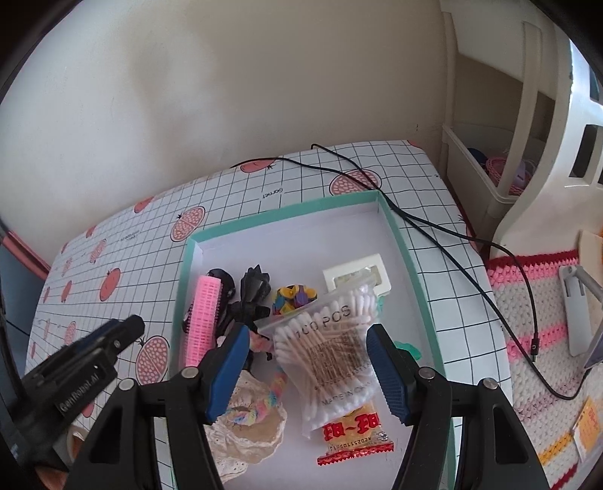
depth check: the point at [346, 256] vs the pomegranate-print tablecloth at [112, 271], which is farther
The pomegranate-print tablecloth at [112, 271].

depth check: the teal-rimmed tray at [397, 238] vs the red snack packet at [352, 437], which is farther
The teal-rimmed tray.

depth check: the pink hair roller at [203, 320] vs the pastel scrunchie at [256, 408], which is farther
The pink hair roller.

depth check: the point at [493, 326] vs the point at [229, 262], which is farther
The point at [229, 262].

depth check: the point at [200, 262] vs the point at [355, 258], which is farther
The point at [200, 262].

